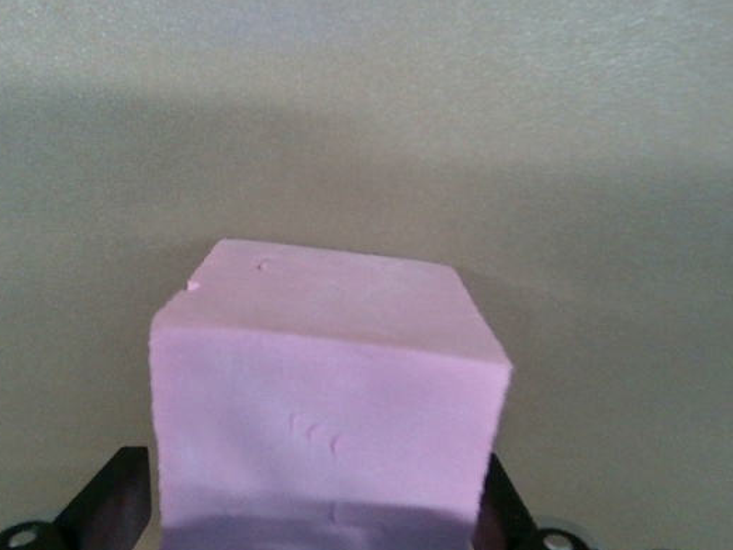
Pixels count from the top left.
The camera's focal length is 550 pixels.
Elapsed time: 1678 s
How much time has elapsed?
1678 seconds

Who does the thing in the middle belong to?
The photo doesn't show who owns it, so I can't tell.

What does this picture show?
It shows a pink block between the dark fingers of a gripper, against a plain greyish-beige surface.

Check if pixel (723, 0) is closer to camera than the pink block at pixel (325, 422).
no

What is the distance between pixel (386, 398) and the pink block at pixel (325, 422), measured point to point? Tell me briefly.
roughly 1.2 cm

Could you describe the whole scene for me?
A pink block with a few small nicks and dents sits between two dark gripper fingers at the bottom of the view. Behind it is a plain greyish-beige surface with soft shadows across it.

